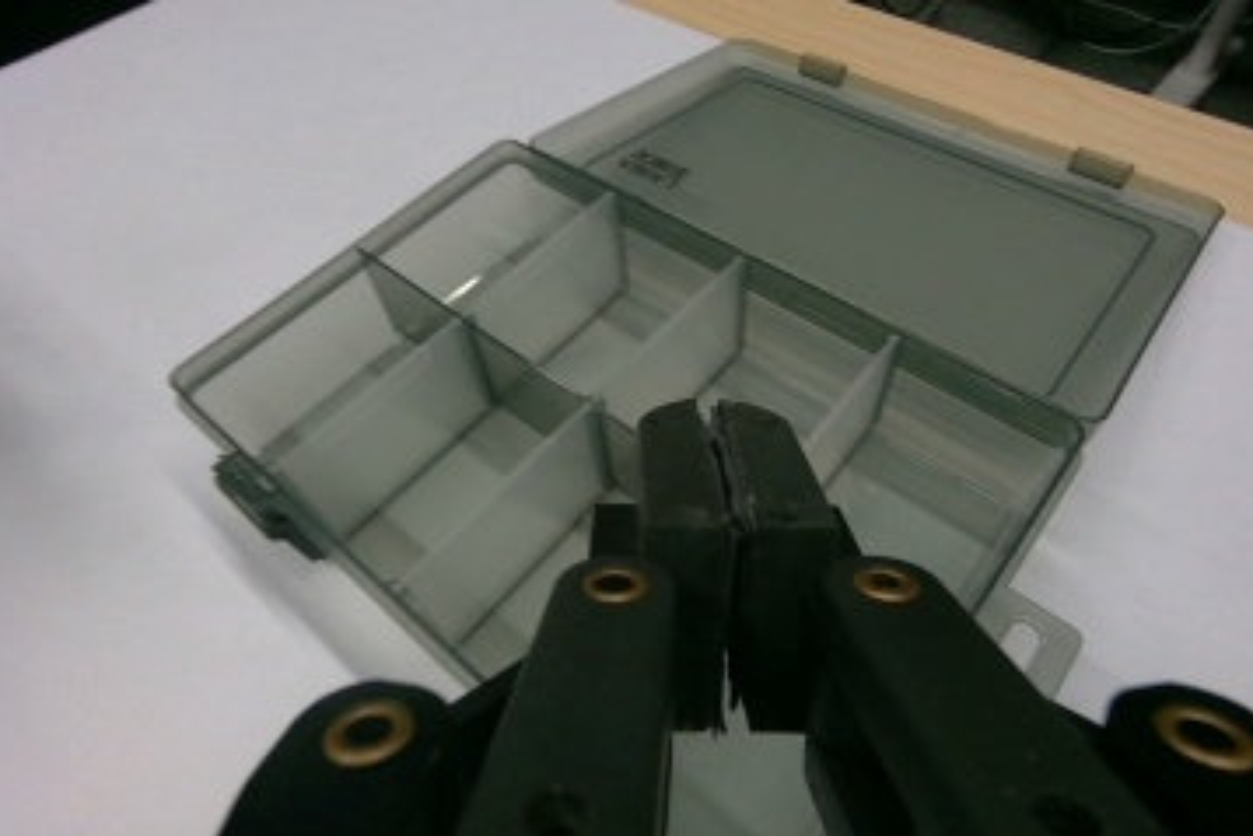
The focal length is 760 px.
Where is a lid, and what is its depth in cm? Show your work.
Pixel: (1002, 239)
Opposite edges: (671, 73), (1159, 317)
Size in the image = sqrt((1159 - 671)**2 + (317 - 73)**2) = 546 px
Real size ~ 20.3 cm
Depth = focal length * real size / size in the image = 760 * 20.3 / 546 = 28.3 cm
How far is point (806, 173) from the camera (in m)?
0.286
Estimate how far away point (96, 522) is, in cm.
22.7
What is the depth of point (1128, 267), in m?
0.238
